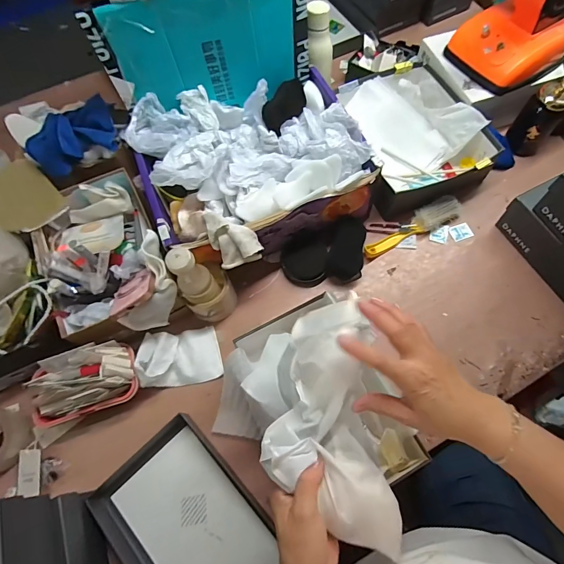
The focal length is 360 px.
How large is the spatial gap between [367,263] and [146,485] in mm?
549

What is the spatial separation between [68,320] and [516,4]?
39.86 inches

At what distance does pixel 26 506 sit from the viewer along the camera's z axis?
472 millimetres

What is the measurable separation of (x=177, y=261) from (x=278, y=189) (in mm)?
226

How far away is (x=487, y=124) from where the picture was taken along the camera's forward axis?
70.9cm

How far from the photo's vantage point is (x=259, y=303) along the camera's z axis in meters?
0.721

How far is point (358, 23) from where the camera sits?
1.007 metres

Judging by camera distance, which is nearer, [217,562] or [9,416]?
[217,562]

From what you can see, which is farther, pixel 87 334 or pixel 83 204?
pixel 83 204

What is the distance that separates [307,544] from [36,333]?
20.17 inches

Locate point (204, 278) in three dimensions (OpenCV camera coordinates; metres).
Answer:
(-0.128, -0.006, 0.616)

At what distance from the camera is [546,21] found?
2.157 feet

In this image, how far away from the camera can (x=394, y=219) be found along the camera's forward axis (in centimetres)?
73.9

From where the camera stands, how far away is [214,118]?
0.690 metres

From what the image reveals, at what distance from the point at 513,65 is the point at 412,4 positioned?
14.68 inches

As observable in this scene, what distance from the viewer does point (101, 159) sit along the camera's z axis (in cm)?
73.8

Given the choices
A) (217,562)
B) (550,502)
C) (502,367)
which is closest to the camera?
(550,502)

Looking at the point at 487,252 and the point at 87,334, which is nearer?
the point at 87,334

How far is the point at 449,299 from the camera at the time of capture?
0.684 meters

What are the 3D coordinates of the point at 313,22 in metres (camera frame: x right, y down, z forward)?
(0.062, -0.500, 0.698)

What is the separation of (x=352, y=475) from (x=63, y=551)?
0.414 m

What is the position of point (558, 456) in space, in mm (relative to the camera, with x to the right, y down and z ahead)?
(251, 158, 312)

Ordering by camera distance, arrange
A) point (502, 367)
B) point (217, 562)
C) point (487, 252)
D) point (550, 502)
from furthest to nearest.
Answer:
point (487, 252), point (502, 367), point (217, 562), point (550, 502)
